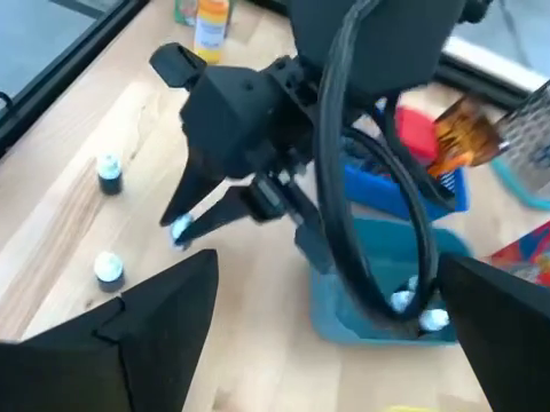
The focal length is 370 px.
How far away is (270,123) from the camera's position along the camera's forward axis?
18.0cm

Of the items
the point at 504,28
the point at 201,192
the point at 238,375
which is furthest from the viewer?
the point at 504,28

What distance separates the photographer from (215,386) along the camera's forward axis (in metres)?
0.280

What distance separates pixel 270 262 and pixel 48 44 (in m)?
1.648

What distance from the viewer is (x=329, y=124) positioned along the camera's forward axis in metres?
0.083

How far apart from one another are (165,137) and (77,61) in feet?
0.442

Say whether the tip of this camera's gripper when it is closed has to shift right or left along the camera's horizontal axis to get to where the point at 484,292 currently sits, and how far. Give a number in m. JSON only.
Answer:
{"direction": "right", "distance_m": 0.030}

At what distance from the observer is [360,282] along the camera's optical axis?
0.080m

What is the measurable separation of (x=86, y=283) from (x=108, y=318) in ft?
0.852

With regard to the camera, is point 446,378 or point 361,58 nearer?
point 361,58

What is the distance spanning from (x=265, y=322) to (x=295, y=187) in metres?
0.134

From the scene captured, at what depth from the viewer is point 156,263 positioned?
31.8 cm

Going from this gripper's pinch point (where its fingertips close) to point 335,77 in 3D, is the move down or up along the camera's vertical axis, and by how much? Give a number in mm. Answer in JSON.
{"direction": "up", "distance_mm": 48}

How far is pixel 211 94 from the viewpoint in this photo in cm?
17.2

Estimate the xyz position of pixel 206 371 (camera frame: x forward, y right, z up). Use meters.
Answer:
(0.284, -0.051, -0.125)

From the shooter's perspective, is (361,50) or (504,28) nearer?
(361,50)

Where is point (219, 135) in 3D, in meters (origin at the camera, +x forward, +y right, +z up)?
(0.176, -0.026, 0.033)

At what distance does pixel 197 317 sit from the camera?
9.2cm

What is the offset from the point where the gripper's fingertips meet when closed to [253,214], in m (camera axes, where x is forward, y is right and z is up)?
(0.124, -0.030, 0.013)

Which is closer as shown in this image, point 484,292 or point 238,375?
point 484,292

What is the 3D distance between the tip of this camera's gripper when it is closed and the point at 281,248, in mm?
250

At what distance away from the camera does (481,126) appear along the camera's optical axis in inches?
14.60

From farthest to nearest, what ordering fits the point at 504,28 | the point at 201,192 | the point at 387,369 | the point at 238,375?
the point at 504,28 → the point at 387,369 → the point at 238,375 → the point at 201,192

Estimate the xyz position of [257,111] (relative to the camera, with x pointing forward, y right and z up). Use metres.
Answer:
(0.176, -0.008, 0.045)

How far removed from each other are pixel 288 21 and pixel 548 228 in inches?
18.05

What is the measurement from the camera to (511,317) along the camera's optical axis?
73mm

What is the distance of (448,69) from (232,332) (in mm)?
555
